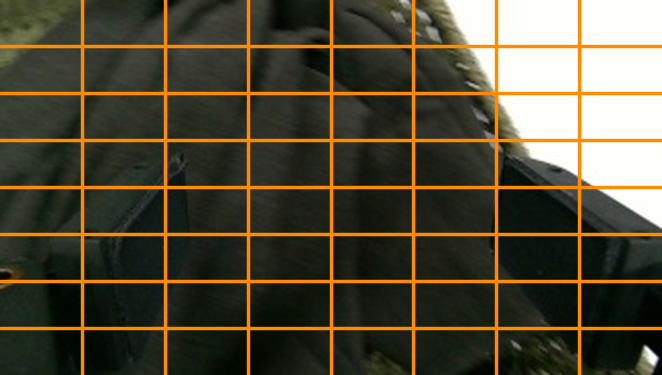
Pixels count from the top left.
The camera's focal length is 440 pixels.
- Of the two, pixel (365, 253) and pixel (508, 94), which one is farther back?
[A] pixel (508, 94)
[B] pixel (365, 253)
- A
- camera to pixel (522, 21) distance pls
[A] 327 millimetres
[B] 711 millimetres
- A
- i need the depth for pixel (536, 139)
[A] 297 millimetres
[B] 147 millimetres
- A
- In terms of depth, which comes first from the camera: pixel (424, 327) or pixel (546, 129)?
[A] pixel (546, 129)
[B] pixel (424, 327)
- B
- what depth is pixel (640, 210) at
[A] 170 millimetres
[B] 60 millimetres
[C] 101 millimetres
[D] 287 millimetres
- D
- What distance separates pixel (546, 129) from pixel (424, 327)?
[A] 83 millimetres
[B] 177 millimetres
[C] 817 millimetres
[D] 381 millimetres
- B
